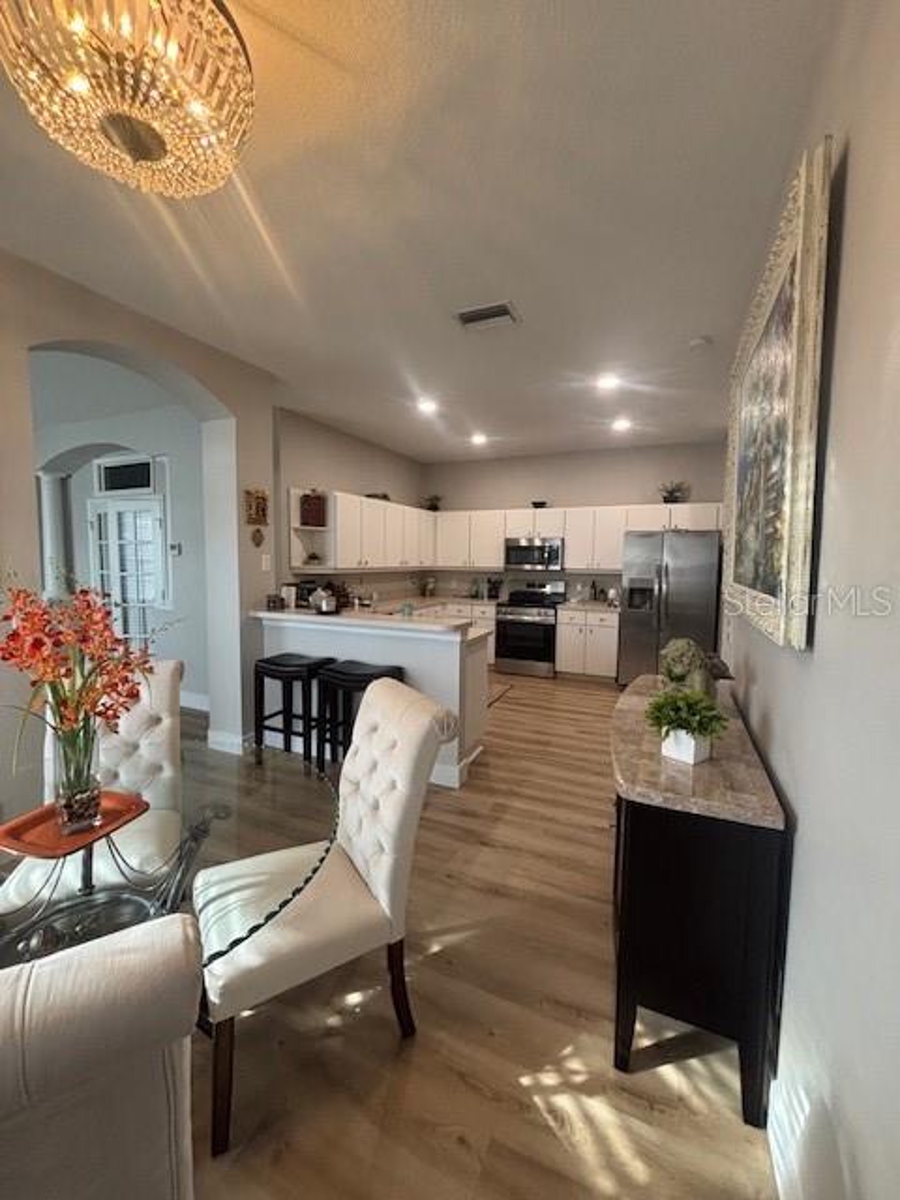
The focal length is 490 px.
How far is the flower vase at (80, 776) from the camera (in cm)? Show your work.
Endpoints: (75, 727), (80, 832)
Actual size ~ 29.3 cm
Apparent size = sqrt((80 - 75)**2 + (832 - 727)**2) = 105 px
Distance from the camera = focal length * actual size / apparent size = 490 * 29.3 / 105 = 136.7 cm
